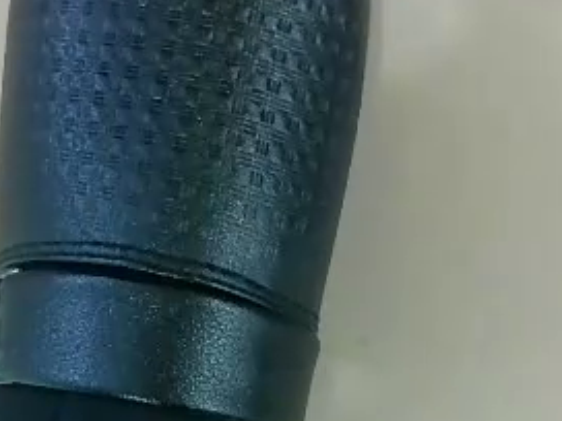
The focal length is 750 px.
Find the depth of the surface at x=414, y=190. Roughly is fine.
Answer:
20 cm or so.
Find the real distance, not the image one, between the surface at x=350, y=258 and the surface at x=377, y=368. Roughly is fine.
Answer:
Around 4 cm, point to point.
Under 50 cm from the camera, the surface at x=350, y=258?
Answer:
Yes
